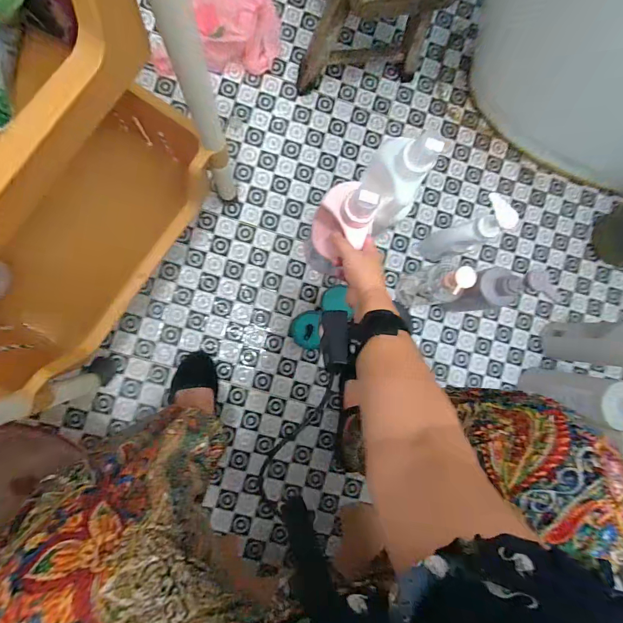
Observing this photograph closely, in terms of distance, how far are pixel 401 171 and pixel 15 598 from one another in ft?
1.741

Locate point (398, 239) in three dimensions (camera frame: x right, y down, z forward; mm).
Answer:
(179, -147, 713)

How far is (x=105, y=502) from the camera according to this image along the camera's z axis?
26.4 cm

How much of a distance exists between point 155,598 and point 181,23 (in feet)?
2.704

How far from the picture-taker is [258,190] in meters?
0.682

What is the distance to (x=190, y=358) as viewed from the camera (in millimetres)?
648

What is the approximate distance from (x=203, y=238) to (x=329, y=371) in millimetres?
352

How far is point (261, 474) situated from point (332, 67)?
0.821 m

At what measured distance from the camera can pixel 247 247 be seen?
671 mm

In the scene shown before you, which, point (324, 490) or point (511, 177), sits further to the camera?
point (511, 177)

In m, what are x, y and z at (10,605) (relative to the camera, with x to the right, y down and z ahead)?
(-0.171, 0.167, 0.198)

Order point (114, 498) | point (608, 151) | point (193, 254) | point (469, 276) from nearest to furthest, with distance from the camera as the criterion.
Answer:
point (114, 498) < point (469, 276) < point (193, 254) < point (608, 151)

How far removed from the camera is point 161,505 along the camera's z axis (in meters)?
0.312

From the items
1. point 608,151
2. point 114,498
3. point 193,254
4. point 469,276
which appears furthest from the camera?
point 608,151

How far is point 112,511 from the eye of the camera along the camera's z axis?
263 millimetres

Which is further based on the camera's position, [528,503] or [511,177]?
[511,177]

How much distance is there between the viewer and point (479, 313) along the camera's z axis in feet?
2.386

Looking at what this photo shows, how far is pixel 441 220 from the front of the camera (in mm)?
715

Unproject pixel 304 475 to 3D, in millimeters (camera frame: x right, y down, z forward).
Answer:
(-14, 313, 665)

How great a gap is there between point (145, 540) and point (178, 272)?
47.6cm

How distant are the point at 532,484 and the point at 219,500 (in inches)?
21.64

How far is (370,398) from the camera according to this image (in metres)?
0.339

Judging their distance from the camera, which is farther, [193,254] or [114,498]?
[193,254]
